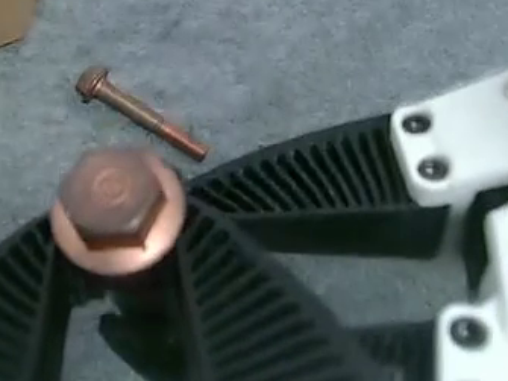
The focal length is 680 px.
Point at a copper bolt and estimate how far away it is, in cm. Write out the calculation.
Position in the image: (94, 84)
Edges: (81, 77), (188, 134)
Size in pixels = √((188 - 81)² + (134 - 77)²) = 121 px
Physical size ≈ 6.2 cm
Depth = focal length × physical size / size in pixels = 680 × 6.2 / 121 = 34.8 cm
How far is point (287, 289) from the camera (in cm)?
9.4
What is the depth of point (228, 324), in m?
0.091
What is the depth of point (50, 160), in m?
0.325
